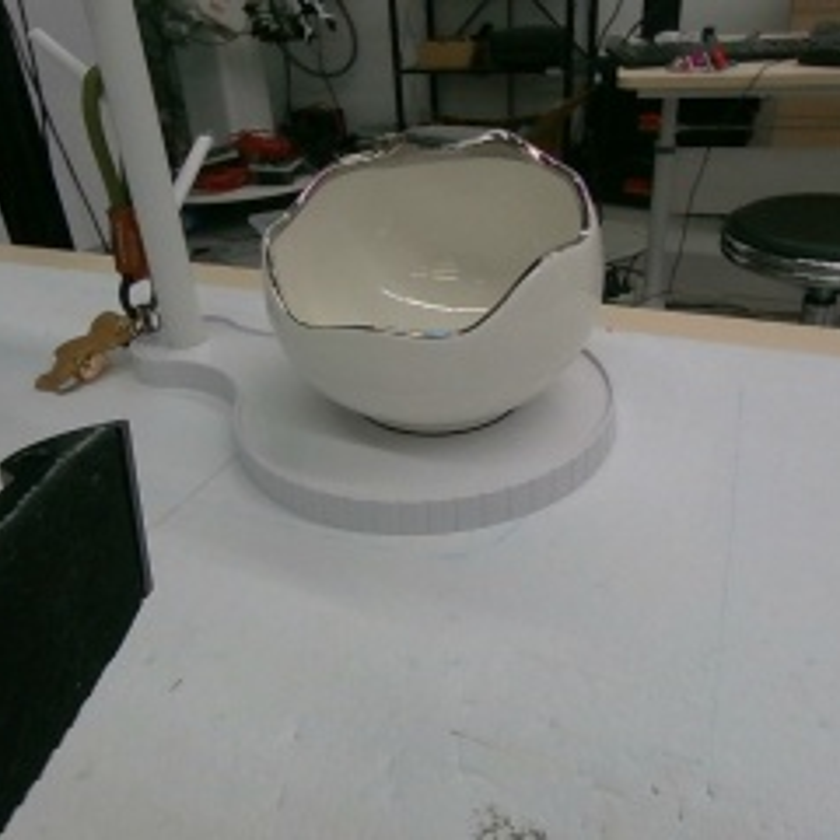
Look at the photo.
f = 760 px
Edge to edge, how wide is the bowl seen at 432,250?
12.0 cm.

